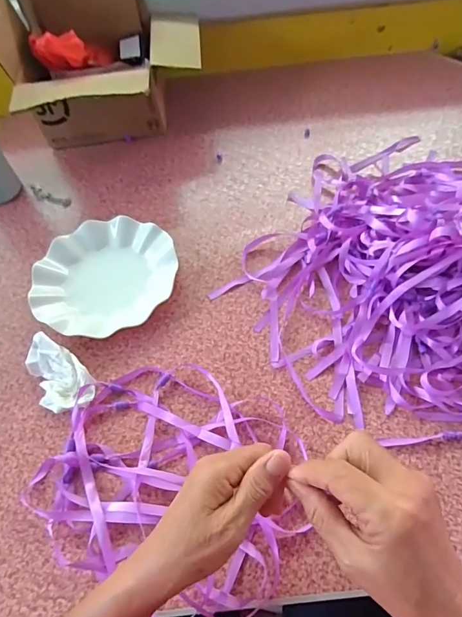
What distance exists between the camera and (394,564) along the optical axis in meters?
0.215

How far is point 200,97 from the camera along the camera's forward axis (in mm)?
745

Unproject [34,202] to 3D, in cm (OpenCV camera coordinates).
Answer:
(-29.4, -15.5, 64.1)

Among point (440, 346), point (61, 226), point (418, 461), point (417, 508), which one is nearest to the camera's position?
point (417, 508)

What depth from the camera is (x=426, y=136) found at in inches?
25.39

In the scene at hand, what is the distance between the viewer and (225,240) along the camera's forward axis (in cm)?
56.8

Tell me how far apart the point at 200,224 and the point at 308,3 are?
427mm

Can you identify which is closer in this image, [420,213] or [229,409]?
[229,409]

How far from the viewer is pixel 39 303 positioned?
51.2 centimetres

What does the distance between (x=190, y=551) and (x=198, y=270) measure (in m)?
0.362

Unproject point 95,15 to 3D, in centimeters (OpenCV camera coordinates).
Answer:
(-20.0, -43.4, 66.6)

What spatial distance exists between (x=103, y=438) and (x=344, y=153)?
53.1 cm

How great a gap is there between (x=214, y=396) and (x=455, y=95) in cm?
64.3

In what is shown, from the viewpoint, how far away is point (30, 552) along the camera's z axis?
0.373 metres

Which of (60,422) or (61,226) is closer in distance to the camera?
(60,422)

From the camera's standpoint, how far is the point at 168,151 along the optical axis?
0.677 meters

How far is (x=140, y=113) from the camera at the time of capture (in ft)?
2.177

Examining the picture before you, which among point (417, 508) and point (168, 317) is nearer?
point (417, 508)

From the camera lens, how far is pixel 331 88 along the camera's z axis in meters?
0.730

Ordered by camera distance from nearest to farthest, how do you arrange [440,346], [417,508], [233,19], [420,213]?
[417,508] → [440,346] → [420,213] → [233,19]

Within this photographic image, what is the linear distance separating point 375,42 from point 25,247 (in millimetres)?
689

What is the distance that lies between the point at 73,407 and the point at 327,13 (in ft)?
2.440

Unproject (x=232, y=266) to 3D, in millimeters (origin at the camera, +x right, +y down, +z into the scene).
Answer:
(4, -52, 540)
